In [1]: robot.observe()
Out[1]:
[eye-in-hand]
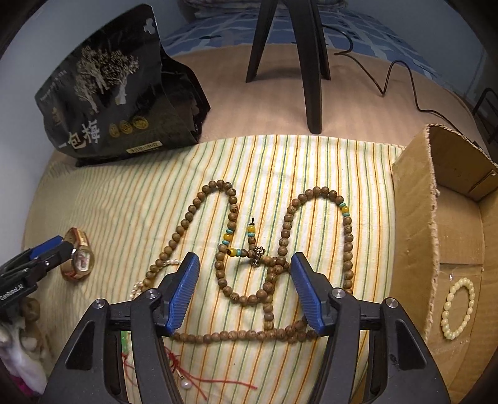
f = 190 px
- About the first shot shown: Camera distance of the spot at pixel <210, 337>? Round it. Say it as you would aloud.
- eleven centimetres
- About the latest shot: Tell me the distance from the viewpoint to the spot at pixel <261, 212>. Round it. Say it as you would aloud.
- fourteen centimetres
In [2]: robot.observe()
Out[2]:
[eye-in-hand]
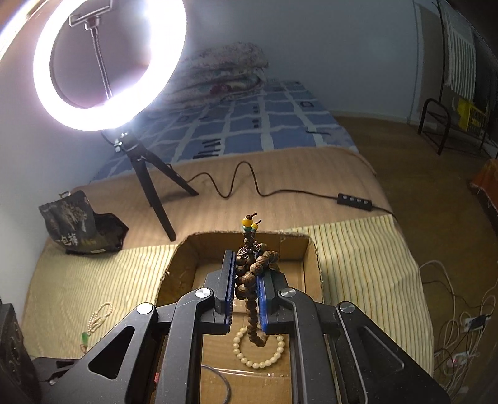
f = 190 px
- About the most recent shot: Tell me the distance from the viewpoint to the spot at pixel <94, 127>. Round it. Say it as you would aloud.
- twenty centimetres
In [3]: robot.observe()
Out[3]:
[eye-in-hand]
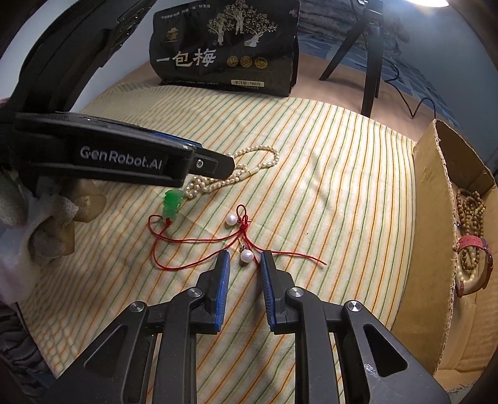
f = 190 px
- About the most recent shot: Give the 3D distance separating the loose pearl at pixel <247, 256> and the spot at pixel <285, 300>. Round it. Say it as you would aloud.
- five centimetres
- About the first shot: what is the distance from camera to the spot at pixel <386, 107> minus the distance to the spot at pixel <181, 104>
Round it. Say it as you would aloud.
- three centimetres
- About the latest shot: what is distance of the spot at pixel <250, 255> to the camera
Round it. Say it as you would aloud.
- twelve centimetres
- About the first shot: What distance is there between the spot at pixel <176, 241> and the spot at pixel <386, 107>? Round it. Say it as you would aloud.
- twenty-eight centimetres
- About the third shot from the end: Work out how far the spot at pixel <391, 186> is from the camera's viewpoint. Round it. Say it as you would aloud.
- thirteen centimetres
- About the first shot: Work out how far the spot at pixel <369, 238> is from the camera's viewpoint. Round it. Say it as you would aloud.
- twelve centimetres
